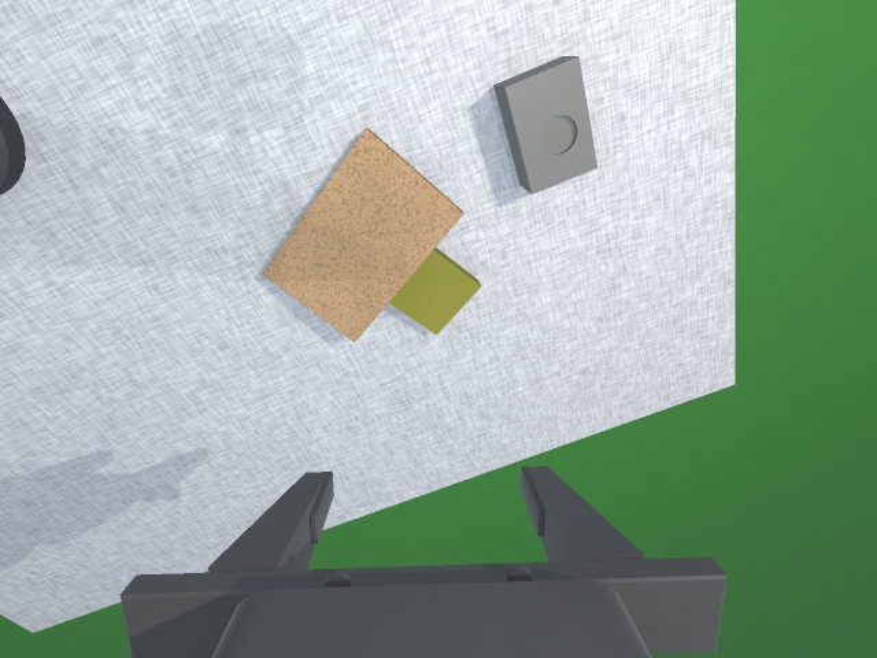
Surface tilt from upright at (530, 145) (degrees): 90
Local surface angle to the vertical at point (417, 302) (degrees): 90
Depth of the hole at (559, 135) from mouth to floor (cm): 0.4
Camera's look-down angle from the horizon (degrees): 59
